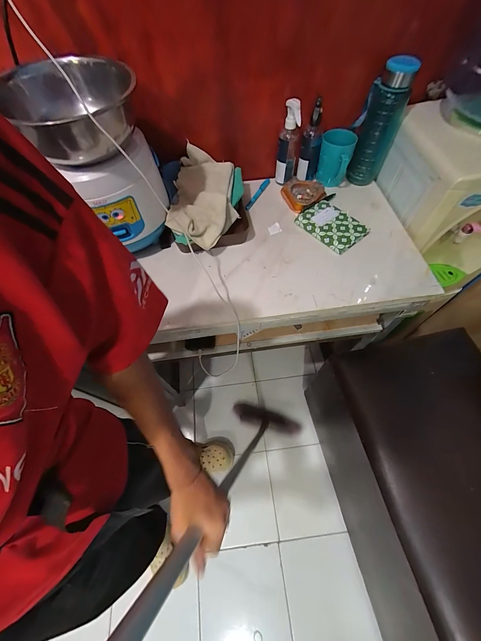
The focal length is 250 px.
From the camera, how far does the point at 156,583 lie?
0.237 meters

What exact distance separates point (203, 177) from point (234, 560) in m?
1.251

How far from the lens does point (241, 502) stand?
1018 mm

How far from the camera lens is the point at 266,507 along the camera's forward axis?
999 mm

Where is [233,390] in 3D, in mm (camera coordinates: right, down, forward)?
(-32, 328, 1192)

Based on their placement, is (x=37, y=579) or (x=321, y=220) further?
(x=321, y=220)

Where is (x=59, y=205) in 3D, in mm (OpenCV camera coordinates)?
(-118, -75, 165)

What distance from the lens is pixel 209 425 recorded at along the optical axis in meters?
1.098

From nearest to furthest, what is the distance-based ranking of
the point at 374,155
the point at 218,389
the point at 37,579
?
the point at 37,579 < the point at 374,155 < the point at 218,389

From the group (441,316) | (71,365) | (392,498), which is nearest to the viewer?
(71,365)

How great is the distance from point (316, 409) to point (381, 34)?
1065 millimetres

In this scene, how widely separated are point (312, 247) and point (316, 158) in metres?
0.262

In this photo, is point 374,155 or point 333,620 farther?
point 333,620

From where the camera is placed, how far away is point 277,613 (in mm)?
844

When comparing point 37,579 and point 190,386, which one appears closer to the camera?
point 37,579

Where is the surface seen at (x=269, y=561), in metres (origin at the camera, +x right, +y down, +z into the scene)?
(0.105, 0.864, 0.907)

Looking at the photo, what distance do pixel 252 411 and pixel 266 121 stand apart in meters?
1.032

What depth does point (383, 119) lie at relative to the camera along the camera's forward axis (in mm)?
580

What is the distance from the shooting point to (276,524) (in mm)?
964

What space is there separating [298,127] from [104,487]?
774 mm

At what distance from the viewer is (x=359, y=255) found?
0.595m

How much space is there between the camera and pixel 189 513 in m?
0.330

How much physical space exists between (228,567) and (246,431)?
452 mm
